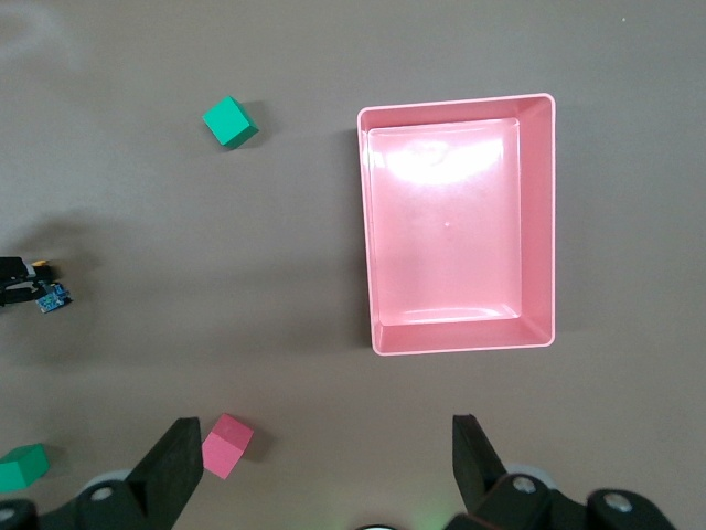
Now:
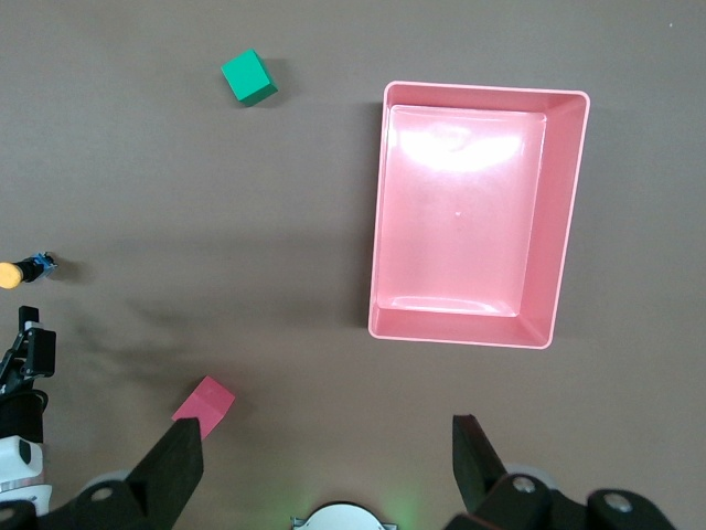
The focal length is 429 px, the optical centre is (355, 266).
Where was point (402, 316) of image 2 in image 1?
[405, 331]
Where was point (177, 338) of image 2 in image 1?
[190, 380]
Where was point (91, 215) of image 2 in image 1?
[95, 271]
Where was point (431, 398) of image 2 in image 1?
[447, 409]
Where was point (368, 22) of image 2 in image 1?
[336, 56]
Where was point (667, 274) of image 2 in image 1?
[662, 256]
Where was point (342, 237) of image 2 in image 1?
[337, 262]
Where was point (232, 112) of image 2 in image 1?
[218, 156]
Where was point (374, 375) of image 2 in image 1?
[387, 393]
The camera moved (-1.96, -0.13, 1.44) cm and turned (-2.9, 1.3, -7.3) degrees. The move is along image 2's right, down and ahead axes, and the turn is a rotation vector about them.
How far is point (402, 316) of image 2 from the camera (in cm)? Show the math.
In image 1: (405, 331)
Lens distortion: small
Corrected for the turn = (405, 331) rotated by (2.9, -1.3, 7.3) degrees = (388, 314)
Shift in x = 388 - 402 = -14 px
Pixels from centre = 388 - 355 = 33 px
Depth = (focal length × move right - pixels from centre × move ahead) / shift = (429 × (-1.96) - 33 × 1.44) / (-14) = (-840.84 - 47.52) / (-14) = -888.36 / (-14) = 63.5 cm
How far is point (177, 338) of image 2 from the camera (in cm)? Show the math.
In image 1: (190, 380)
Lens distortion: small
Corrected for the turn = (190, 380) rotated by (2.9, -1.3, 7.3) degrees = (169, 336)
Shift in x = 169 - 177 = -8 px, too small to triangulate
Estimated depth ≈ 69.2 cm
